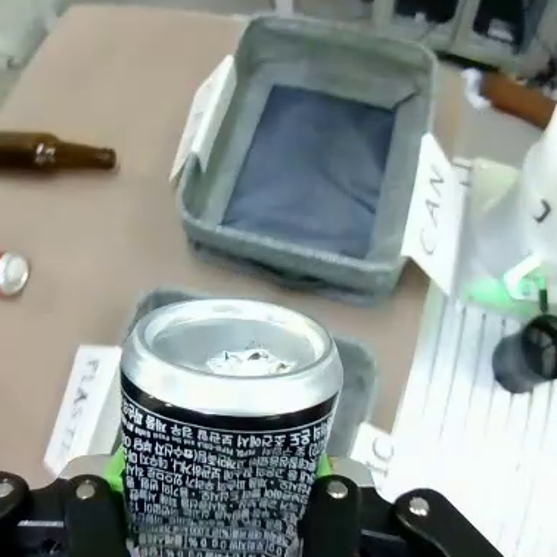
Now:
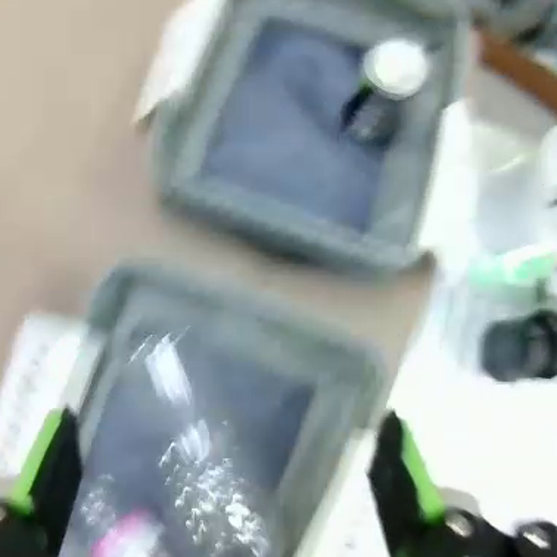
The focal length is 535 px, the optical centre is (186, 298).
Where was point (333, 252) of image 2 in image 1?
[330, 269]
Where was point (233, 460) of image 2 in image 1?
hidden
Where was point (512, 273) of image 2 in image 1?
[515, 289]
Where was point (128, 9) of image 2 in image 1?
[158, 88]
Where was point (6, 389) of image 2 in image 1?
[66, 400]
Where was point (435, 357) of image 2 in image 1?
[451, 372]
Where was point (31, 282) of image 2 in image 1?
[87, 316]
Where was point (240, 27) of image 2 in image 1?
[251, 95]
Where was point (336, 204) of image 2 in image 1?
[339, 235]
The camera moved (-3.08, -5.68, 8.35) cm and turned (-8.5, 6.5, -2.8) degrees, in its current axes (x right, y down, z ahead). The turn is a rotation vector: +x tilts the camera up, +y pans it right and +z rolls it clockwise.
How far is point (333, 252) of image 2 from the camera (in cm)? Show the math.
Same point in image 1: (330, 269)
Lens distortion: small
Without the rotation = (330, 269) rotated by (8.5, -6.5, 2.8) degrees = (272, 195)
Shift in x = 272 - 333 = -61 px
Pixels from centre = 272 - 186 = 86 px
Depth = (focal length * move right - pixels from centre * move ahead) / shift = (535 * (-3.08) - 86 * 8.35) / (-61) = (-1647.8 - 718.1) / (-61) = -2365.9 / (-61) = 38.8 cm
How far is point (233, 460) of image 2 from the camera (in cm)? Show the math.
Same point in image 1: hidden, so can't triangulate
Depth: about 43.0 cm
